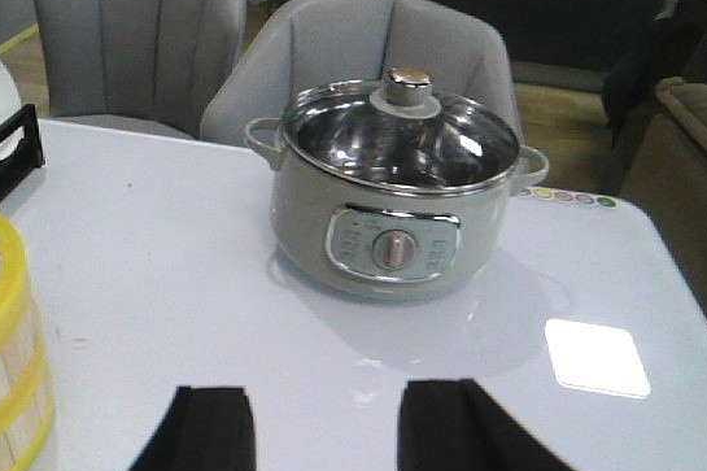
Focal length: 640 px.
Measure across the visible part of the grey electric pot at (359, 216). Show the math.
True span ≈ 24.9 cm
Opposite edges: (283, 114), (490, 254)
Span in the image = √((490 − 283)² + (254 − 114)²) = 250 px
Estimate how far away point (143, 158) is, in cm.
83.3
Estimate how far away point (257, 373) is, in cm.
55.7
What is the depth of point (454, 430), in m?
0.099
